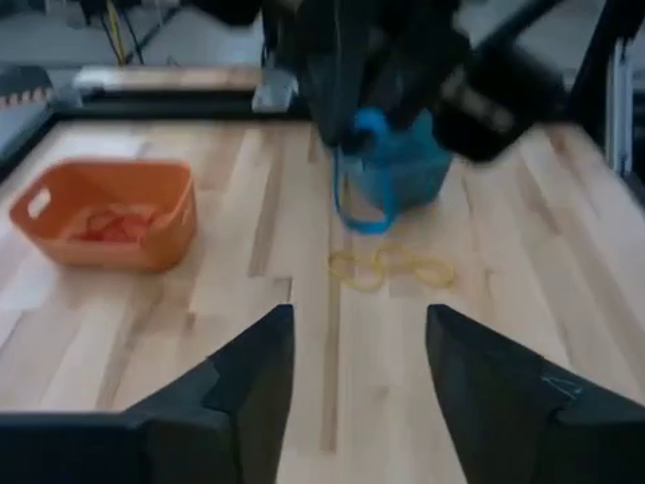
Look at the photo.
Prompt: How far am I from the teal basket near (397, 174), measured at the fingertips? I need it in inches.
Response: Approx. 13.0 in.

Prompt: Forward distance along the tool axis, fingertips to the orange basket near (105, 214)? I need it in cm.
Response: Approx. 34.5 cm.

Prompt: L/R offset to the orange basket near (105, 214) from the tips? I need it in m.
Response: 0.241 m to the left.

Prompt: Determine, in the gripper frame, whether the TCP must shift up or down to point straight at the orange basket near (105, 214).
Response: Down.

